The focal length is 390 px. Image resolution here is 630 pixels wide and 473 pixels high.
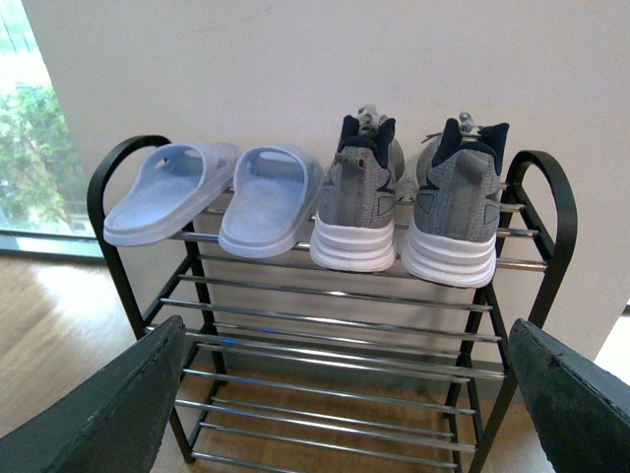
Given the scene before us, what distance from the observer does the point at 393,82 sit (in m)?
0.49

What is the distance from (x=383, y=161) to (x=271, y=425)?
0.66 meters

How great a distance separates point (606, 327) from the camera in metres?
0.61

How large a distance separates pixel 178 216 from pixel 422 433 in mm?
566

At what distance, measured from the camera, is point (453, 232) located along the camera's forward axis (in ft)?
1.03

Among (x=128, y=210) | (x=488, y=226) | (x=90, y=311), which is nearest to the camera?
(x=488, y=226)

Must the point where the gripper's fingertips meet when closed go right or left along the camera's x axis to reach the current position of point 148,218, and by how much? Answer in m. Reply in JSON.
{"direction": "left", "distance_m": 0.181}

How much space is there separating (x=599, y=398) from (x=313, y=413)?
81.5cm

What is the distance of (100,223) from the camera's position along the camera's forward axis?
1.384 ft

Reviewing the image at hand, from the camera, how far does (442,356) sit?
27.91 inches

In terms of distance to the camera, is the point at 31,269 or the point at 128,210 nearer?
the point at 128,210

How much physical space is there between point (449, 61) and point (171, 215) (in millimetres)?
370

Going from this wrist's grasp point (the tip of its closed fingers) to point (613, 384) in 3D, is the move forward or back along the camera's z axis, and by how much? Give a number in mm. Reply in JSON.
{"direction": "back", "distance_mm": 28}

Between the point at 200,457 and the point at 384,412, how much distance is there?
1.255 ft

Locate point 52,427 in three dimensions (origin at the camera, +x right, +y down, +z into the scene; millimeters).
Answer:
(-42, 30, 63)

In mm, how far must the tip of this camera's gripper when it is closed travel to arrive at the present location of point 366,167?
253

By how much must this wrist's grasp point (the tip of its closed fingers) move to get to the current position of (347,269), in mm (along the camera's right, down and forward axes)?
(22, 3, 260)

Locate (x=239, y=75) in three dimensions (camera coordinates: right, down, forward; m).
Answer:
(-0.104, -0.227, 0.535)

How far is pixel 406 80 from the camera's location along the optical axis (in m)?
0.49

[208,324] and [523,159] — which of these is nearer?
[523,159]

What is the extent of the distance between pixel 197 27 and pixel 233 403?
69.9 cm

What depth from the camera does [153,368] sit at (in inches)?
3.17

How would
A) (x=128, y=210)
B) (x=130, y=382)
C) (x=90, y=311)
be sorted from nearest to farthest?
(x=130, y=382)
(x=128, y=210)
(x=90, y=311)

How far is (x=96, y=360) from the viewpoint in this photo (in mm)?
992

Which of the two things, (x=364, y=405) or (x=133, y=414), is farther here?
(x=364, y=405)

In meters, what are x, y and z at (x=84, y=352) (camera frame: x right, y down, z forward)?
(-0.604, 0.290, 1.016)

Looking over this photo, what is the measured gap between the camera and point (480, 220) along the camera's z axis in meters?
0.31
